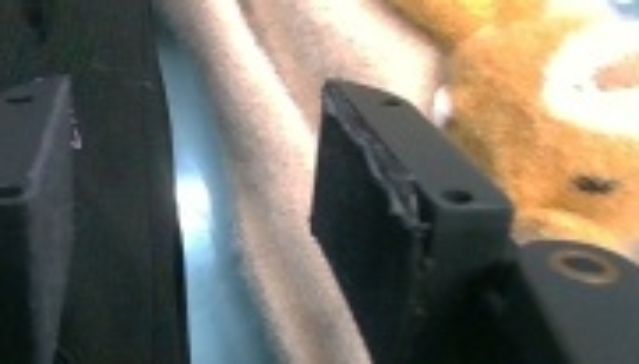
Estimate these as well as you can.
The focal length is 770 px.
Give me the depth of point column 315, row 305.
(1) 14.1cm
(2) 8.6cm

1

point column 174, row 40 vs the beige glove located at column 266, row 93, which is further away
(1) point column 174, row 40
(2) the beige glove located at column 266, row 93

1

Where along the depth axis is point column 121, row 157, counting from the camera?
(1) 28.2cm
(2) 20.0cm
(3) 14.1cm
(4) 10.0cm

3

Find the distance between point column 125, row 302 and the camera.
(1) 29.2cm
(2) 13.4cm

2

